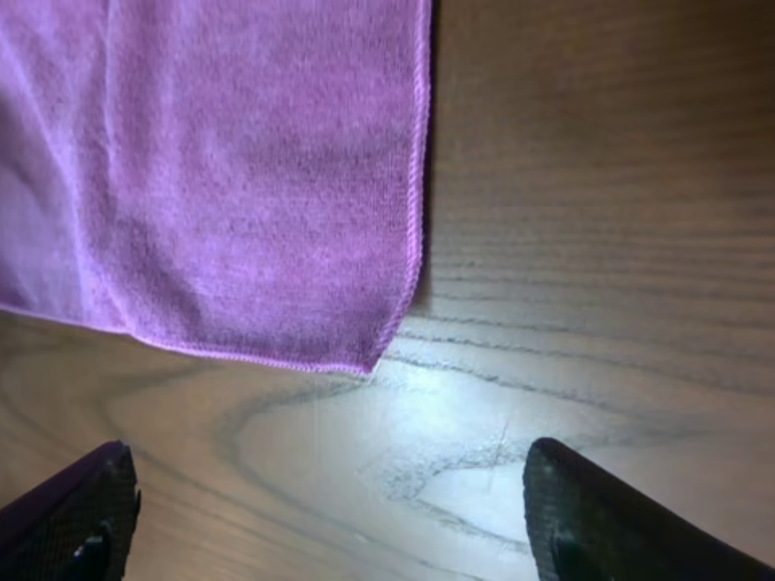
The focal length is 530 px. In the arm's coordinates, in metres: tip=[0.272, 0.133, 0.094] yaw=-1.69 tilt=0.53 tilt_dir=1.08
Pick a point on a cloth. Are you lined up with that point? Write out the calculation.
Cloth: pixel (189, 131)
Going straight down, the gripper lands at: (469, 323)
Offset right in the image ~ -0.124 m
Offset up in the image ~ 0.067 m
Image right, in the arm's axes = (cos(yaw), sin(yaw)) = (cos(-1.69), sin(-1.69)) = (-0.119, -0.993)
Image up, in the arm's axes = (-sin(yaw), cos(yaw)) = (0.993, -0.119)
Move = offset right * image right + offset up * image up = -0.124 * (-0.119, -0.993) + 0.067 * (0.993, -0.119) = (0.081, 0.115) m
New position = tip + move = (0.272, 0.133) + (0.081, 0.115) = (0.353, 0.248) m
Distance to move = sqrt(0.081**2 + 0.115**2) = 0.141 m
Lined up (within 0.02 m)? 0.141 >= 0.02, so no
